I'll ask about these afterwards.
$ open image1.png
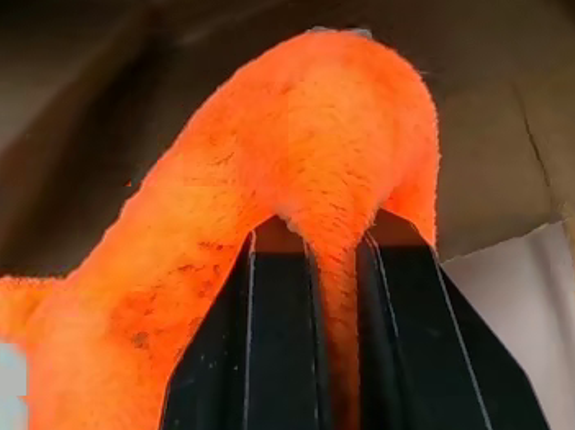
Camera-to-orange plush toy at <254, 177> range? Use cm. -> 10.0 cm
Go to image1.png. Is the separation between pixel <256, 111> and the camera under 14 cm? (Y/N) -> Y
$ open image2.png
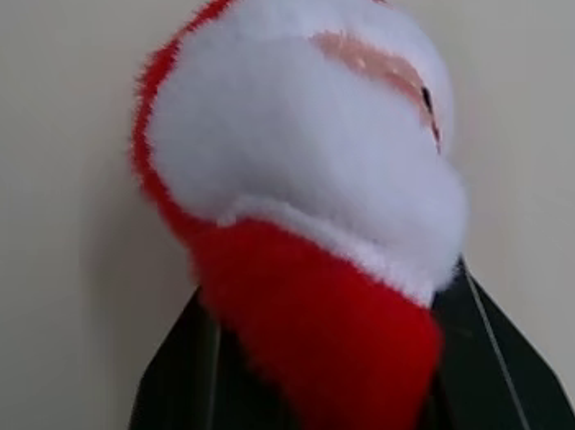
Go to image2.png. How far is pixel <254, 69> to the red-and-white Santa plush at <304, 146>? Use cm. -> 1.3 cm
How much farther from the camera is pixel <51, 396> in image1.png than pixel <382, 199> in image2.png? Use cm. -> 3.9 cm
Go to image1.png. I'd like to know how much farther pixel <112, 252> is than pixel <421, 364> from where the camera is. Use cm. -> 4.7 cm
